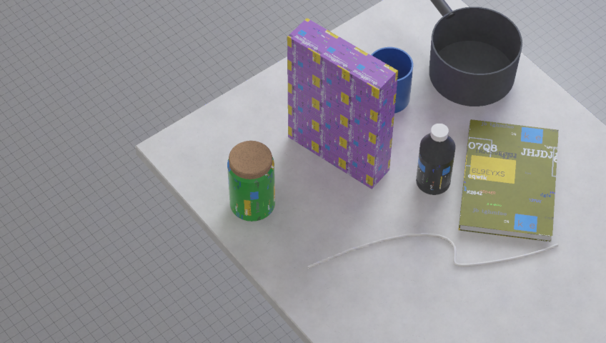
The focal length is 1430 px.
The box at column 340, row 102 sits 2.46 m from the camera.
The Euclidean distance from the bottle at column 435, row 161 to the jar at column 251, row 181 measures 0.33 m.
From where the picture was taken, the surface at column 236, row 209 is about 2.52 m away.
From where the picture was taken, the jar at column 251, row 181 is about 2.44 m away.
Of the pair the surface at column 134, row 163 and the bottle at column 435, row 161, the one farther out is the surface at column 134, row 163.
